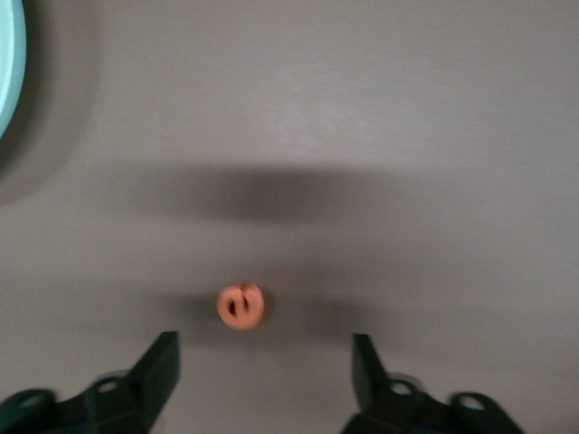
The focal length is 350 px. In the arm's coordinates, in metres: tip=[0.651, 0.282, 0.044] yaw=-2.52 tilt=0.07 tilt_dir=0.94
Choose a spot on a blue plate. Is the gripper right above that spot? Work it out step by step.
Blue plate: pixel (16, 56)
Spot straight below the gripper: (278, 306)
Gap right in the image: about -0.130 m
Gap up in the image: about 0.141 m
Image right, in the arm's axes = (cos(yaw), sin(yaw)) = (cos(-2.52), sin(-2.52)) = (-0.813, -0.582)
Image up, in the arm's axes = (-sin(yaw), cos(yaw)) = (0.582, -0.813)
Move = gap right * image right + gap up * image up = -0.130 * (-0.813, -0.582) + 0.141 * (0.582, -0.813) = (0.188, -0.039) m
New position = tip + move = (0.651, 0.282) + (0.188, -0.039) = (0.839, 0.243) m
Length of the move = sqrt(0.188^2 + (-0.039)^2) = 0.192 m
Lined up (within 0.02 m)? 0.192 >= 0.02, so no
